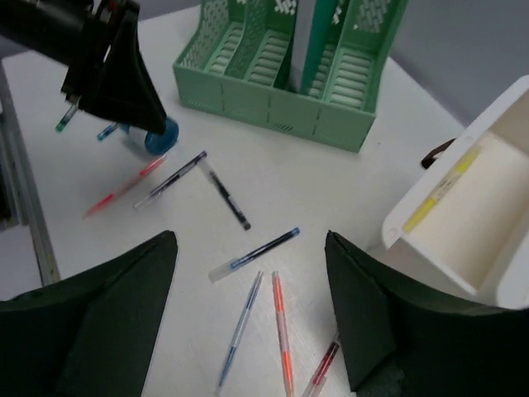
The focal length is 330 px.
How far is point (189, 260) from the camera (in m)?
0.448
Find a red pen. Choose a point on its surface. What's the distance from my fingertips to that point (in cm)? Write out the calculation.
Where the fingertips would meet: pixel (250, 239), depth ≈ 14.9 cm
Red pen: pixel (154, 165), depth ≈ 51.8 cm
Ahead = object depth − fingertip depth = 51.8 − 14.9 = 36.9 cm
Right of the fingertips ≈ -17.0 cm
Down from the fingertips ≈ -7.8 cm
Distance = √(ahead² + right² + down²) = √(36.9² + (-17.0)² + (-7.8)²) = 41.4 cm
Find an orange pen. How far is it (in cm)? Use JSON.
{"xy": [278, 295], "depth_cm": 42.6}
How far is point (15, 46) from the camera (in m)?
0.633
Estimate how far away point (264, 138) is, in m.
0.556
